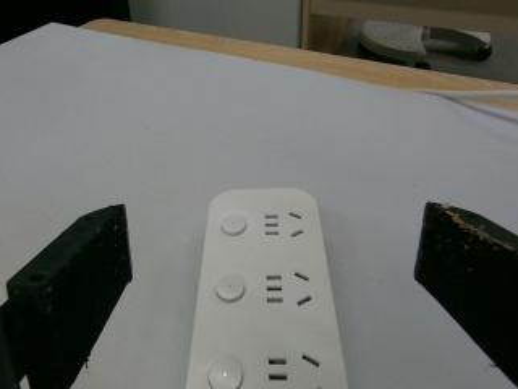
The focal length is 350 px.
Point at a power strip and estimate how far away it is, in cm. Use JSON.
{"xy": [264, 331], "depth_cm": 15.9}
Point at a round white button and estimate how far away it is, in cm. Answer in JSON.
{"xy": [233, 222], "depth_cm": 20.4}
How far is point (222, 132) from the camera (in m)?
0.327
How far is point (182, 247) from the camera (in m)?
0.234
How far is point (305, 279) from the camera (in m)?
0.176
